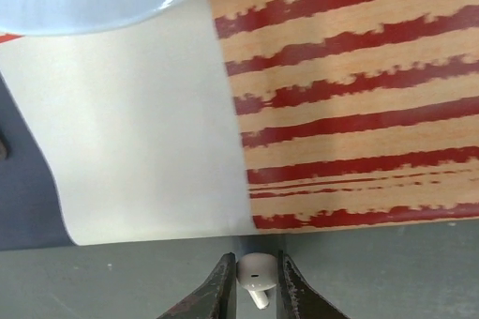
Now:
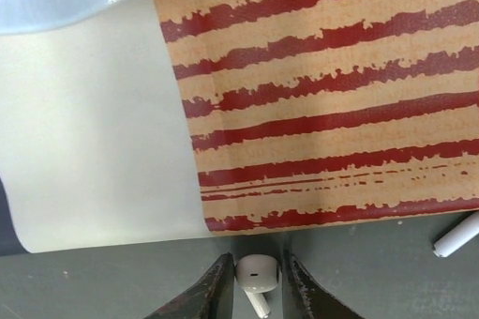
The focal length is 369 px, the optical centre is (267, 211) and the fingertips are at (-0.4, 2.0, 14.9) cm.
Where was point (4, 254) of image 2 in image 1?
[52, 246]
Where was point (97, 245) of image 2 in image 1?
[145, 239]
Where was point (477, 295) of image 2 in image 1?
out of view
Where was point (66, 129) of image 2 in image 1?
[115, 126]
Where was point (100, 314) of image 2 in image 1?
[142, 307]
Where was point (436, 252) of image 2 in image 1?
out of view
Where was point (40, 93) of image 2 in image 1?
[91, 91]
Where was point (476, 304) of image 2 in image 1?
out of view
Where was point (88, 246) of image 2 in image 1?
[136, 240]
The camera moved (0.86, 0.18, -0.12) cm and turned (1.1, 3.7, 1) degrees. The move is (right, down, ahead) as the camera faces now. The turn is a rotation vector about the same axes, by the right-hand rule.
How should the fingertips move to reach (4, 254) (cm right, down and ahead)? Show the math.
Same point in image 1: (52, 246)
Lens distortion: too large to triangulate
Depth by eye ≈ 17.2 cm
Right of the camera ≈ -12.5 cm
Down from the camera ≈ 2.1 cm
Offset = (right, down, depth) − fingertips = (-12.5, 2.1, 17.2) − (-0.4, 2.0, 14.9) = (-12.1, 0.1, 2.3) cm
Between the fingers? no
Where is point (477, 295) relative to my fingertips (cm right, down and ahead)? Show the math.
Same point in image 1: out of view, so can't triangulate
Depth by eye ≈ 14.3 cm
Right of the camera = (x − centre x) × depth ÷ focal length = (477 − 267) × 14.3 ÷ 369 = 8.1 cm
Down from the camera = (y − centre y) × depth ÷ focal length = (295 − 211) × 14.3 ÷ 369 = 3.3 cm
Offset = (right, down, depth) − fingertips = (8.1, 3.3, 14.3) − (-0.4, 2.0, 14.9) = (8.5, 1.3, -0.6) cm
Between the fingers? no
